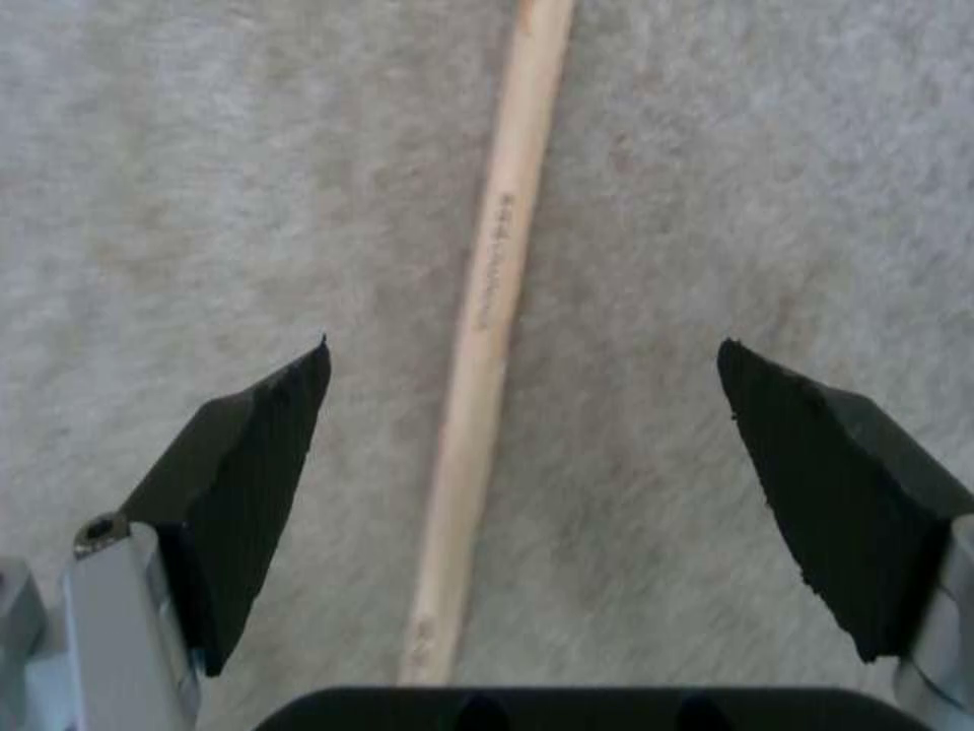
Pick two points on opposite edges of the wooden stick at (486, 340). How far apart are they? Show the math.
Physical size ≈ 1.8 cm
Opposite edges: (457, 336), (510, 345)
Size in the image = √((510 - 457)² + (345 - 336)²) = 54 px
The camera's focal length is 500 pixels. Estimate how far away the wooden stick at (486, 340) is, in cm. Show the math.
Depth = focal length × physical size / size in the image = 500 × 1.8 / 54 = 16.7 cm
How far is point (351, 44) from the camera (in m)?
0.187
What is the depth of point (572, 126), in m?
0.170
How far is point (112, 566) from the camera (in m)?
0.067
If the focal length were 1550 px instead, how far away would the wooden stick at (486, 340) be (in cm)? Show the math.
Depth = focal length × physical size / size in the image = 1550 × 1.8 / 54 = 51.7 cm
